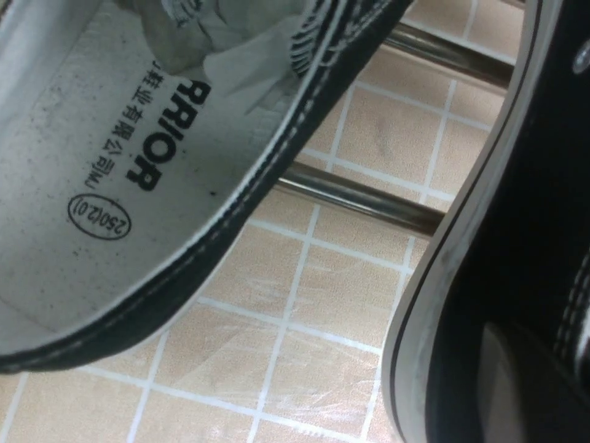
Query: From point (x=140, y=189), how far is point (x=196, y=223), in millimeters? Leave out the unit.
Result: 18
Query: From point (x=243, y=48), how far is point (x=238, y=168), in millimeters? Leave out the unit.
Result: 47
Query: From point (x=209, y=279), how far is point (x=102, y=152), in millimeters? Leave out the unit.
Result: 105
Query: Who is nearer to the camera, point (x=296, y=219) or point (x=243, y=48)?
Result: point (x=243, y=48)
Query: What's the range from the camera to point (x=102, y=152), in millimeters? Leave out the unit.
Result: 154
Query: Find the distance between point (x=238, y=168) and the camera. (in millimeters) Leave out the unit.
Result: 158
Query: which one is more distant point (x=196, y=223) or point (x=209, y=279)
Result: point (x=209, y=279)
